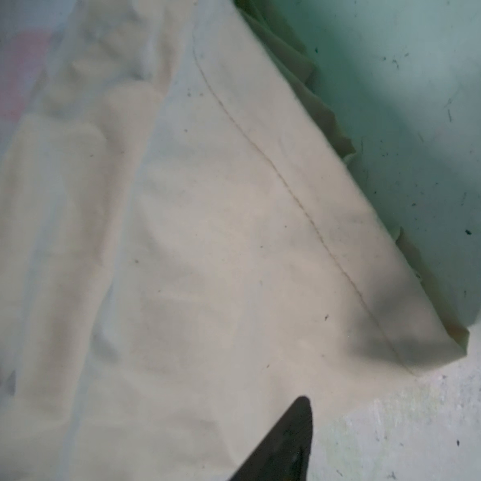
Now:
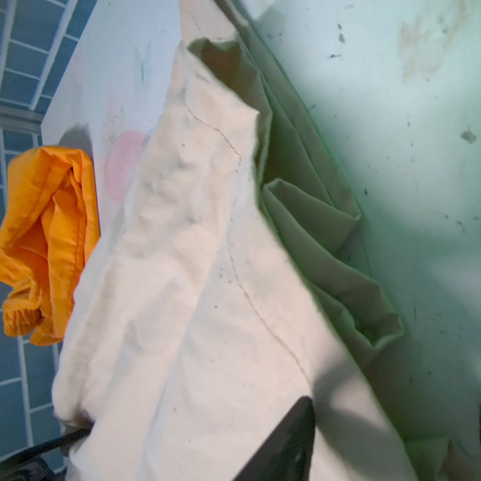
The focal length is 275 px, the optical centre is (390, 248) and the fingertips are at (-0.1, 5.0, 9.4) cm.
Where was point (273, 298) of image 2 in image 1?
[250, 97]
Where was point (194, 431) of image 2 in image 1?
[164, 280]
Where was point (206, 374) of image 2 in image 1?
[175, 208]
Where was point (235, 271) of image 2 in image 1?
[207, 82]
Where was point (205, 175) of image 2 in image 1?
[159, 27]
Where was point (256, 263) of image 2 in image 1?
[231, 64]
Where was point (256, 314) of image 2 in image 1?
[231, 120]
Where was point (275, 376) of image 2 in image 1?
[251, 192]
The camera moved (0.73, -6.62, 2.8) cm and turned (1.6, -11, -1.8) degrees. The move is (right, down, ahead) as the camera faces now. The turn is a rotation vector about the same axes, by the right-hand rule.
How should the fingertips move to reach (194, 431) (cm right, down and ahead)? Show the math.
Match in image 1: (164, 280)
Lens distortion: small
With the camera's turn undone = (164, 280) rotated by (-1.6, 11, 1.8) degrees = (240, 278)
Parallax in y = 278 − 431 = -153 px
Pixels from centre = 278 − 248 = 30 px
Depth = (focal length × move down − pixels from centre × move ahead) / parallax = (275 × (-6.62) − 30 × 2.8) / (-153) = (-1820.5 − 84) / (-153) = -1904.5 / (-153) = 12.4 cm
Right of the camera ≈ -8.9 cm
Down from the camera ≈ 7.7 cm
Offset = (right, down, depth) − fingertips = (-8.9, 7.7, 12.4) − (-0.1, 5.0, 9.4) = (-8.8, 2.7, 3.0) cm
Would the fingertips close on that exact spot? no
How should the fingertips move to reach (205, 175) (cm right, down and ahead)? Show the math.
Match in image 1: (159, 27)
Lens distortion: small, but non-square pixels can throw off triangulation
Depth by eye ≈ 13.6 cm
Right of the camera ≈ -9.2 cm
Down from the camera ≈ -3.4 cm
Offset = (right, down, depth) − fingertips = (-9.2, -3.4, 13.6) − (-0.1, 5.0, 9.4) = (-9.1, -8.4, 4.2) cm
Would the fingertips close on that exact spot? no
